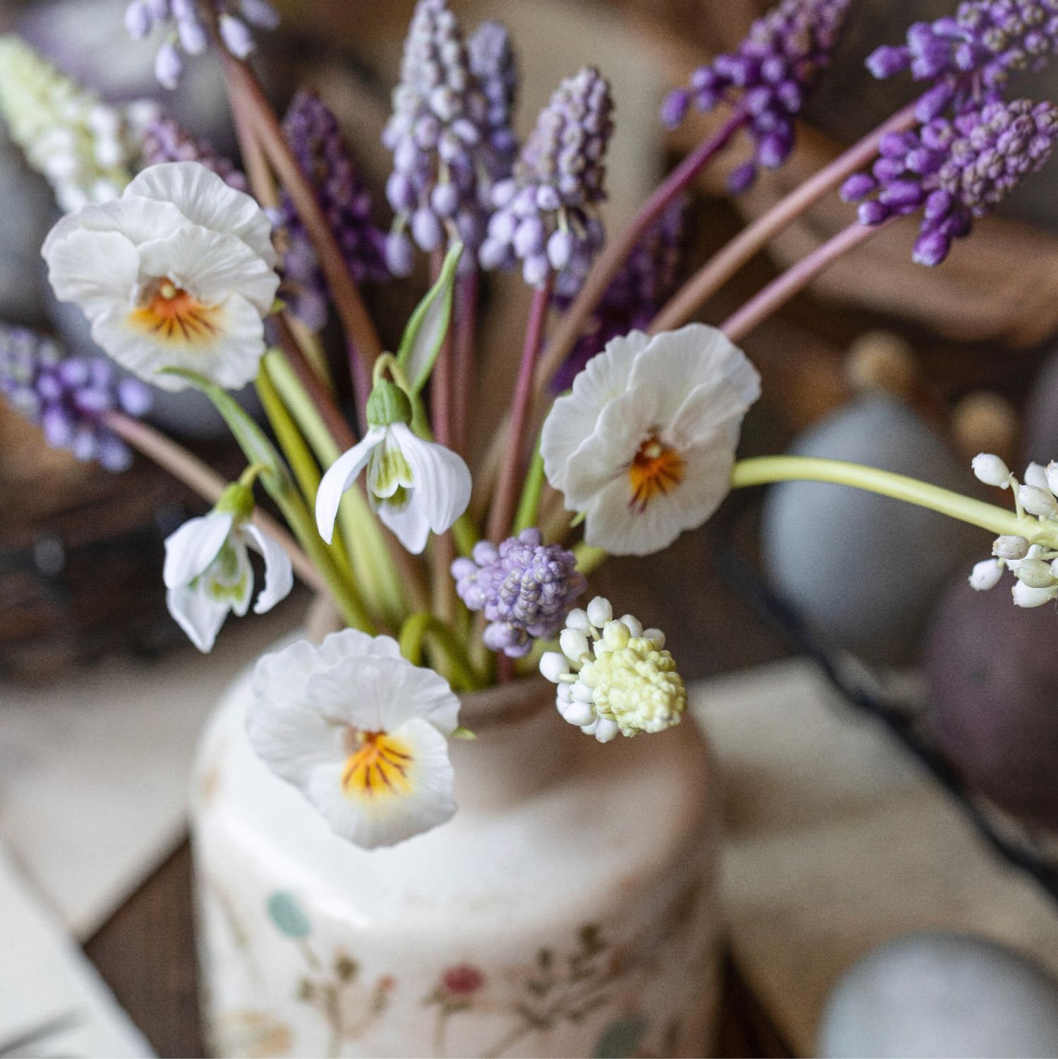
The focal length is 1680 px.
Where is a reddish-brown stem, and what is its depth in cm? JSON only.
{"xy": [774, 224], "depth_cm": 25.1}
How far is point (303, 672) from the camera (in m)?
0.231
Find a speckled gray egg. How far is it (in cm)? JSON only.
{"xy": [867, 533], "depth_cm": 37.4}
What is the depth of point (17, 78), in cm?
27.0
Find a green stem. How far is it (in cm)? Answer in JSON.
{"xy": [893, 488], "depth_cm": 22.8}
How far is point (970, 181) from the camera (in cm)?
22.6
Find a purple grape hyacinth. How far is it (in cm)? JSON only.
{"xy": [334, 207], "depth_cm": 26.2}
